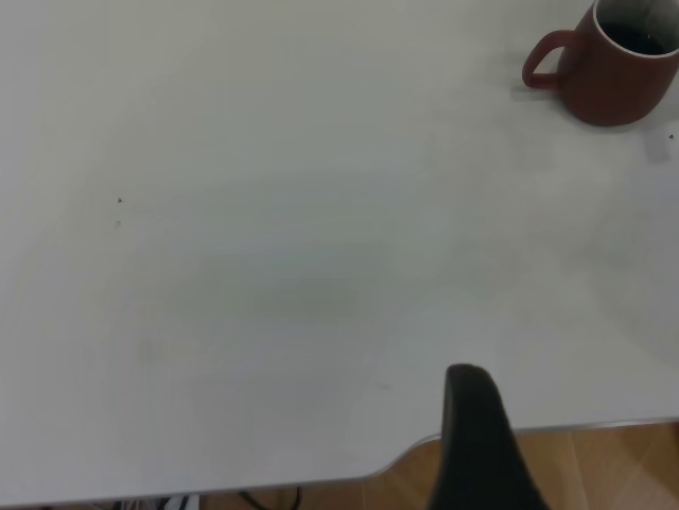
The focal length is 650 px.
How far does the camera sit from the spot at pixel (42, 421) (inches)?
18.3 inches.
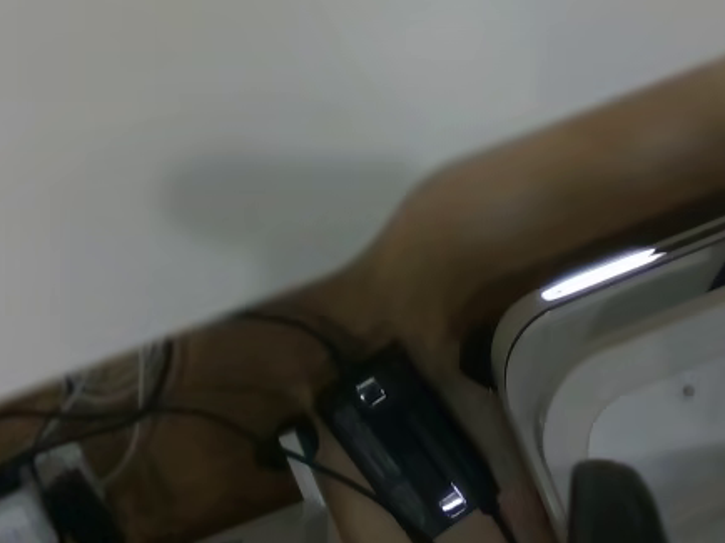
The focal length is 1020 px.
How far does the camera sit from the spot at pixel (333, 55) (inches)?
16.1 inches.
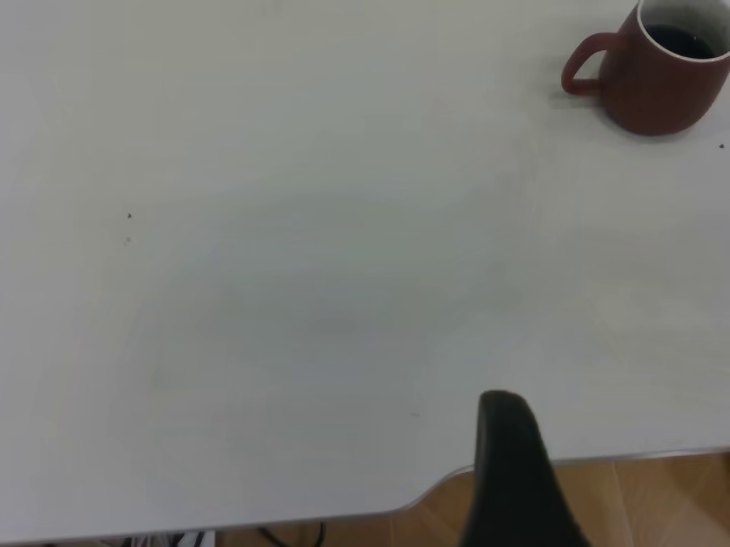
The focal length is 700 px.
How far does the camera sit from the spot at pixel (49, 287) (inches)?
20.2 inches.
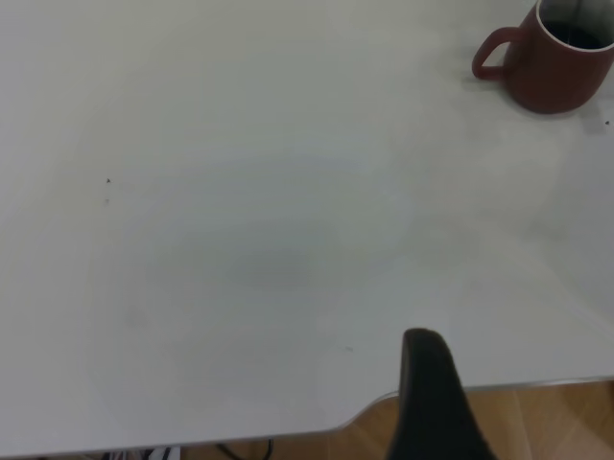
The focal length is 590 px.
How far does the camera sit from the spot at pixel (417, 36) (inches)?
24.4 inches.
